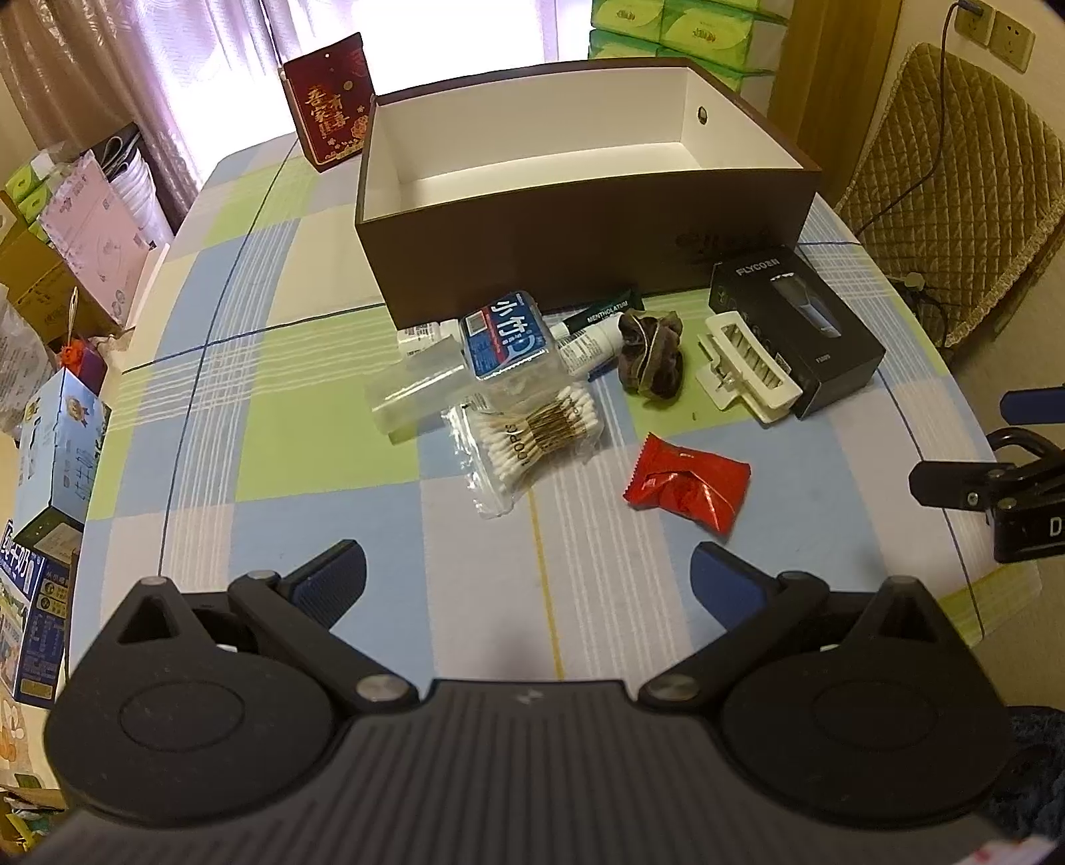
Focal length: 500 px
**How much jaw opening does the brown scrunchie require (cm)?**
Close to 4.0cm.

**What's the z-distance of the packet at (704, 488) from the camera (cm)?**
27.6cm or so.

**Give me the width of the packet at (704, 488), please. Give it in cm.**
Somewhere near 4.0cm.

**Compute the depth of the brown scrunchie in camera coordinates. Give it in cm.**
The depth is 30.0cm.

